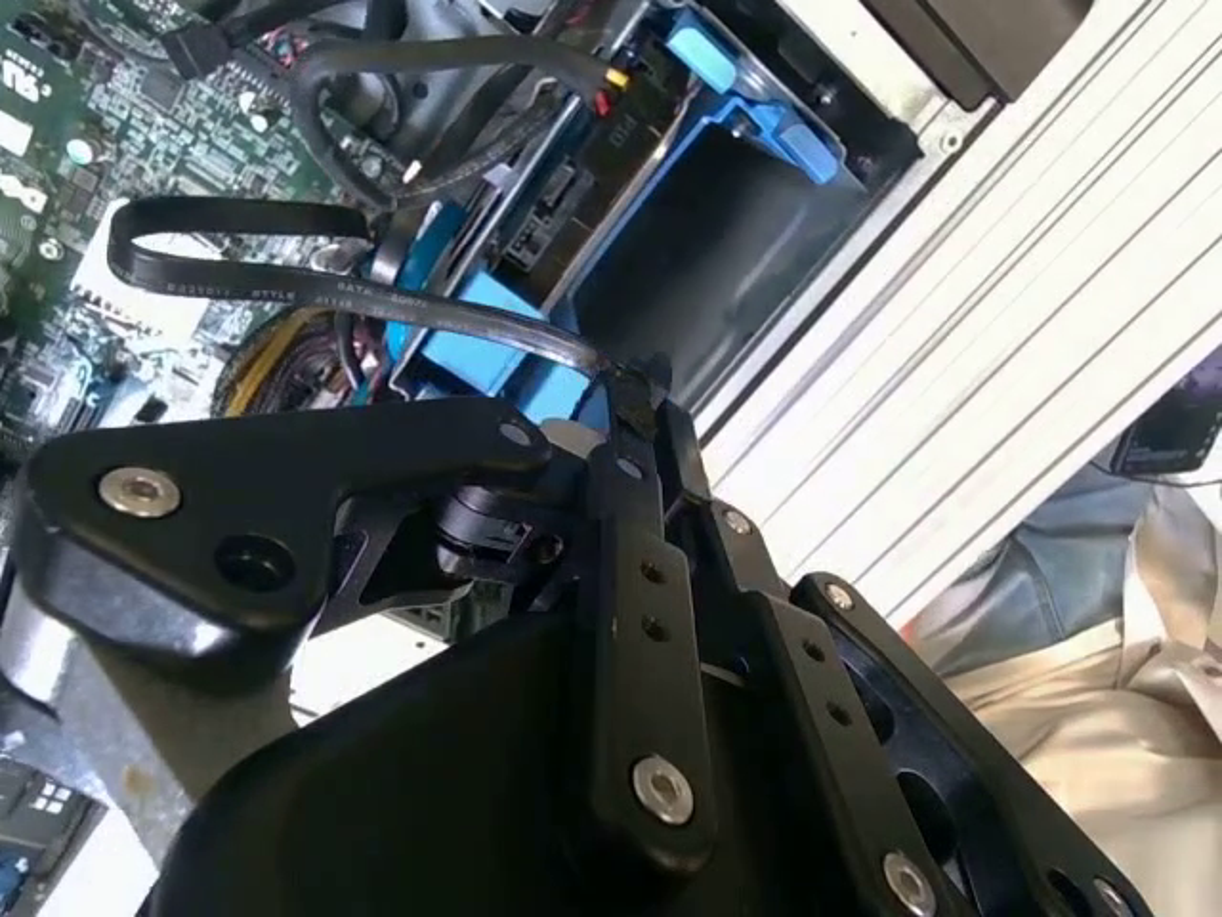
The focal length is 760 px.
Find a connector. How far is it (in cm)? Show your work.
Pixel: (197, 48)
Edges: (171, 62), (225, 35)
Size in the image = √((225 − 171)² + (62 − 35)²) = 60 px
Actual size ≈ 2.0 cm
Distance from the camera = focal length × actual size ÷ size in the image = 760 × 2.0 ÷ 60 = 25.3 cm
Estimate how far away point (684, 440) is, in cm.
14.4
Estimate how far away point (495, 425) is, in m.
0.11
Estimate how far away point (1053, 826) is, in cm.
8.6
